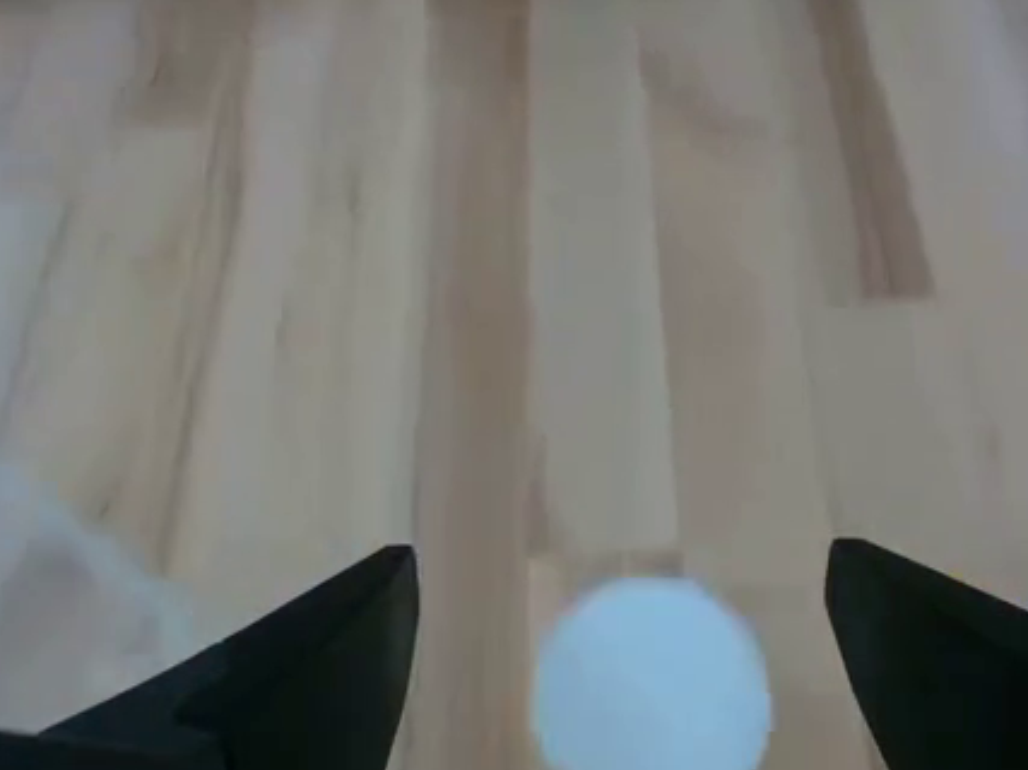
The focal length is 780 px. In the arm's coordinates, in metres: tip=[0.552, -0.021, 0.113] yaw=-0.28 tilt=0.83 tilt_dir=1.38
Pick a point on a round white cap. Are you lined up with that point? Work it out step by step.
Round white cap: at (653, 699)
Where the gripper would land, going straight down: (625, 649)
Offset right in the image ≈ 0.005 m
Offset up in the image ≈ -0.009 m
Image right, in the arm's axes = (cos(yaw), sin(yaw)) = (cos(-0.28), sin(-0.28)) = (0.961, -0.276)
Image up, in the arm's axes = (-sin(yaw), cos(yaw)) = (0.276, 0.961)
Move = offset right × image right + offset up × image up = 0.005 × (0.961, -0.276) + (-0.009) × (0.276, 0.961) = (0.002, -0.010) m
Goal = tip + move = (0.552, -0.021) + (0.002, -0.010) = (0.554, -0.031) m
Length of the move = √(0.002² + (-0.010)²) = 0.010 m
Lined up (within 0.02 m)? 0.010 < 0.02, so yes
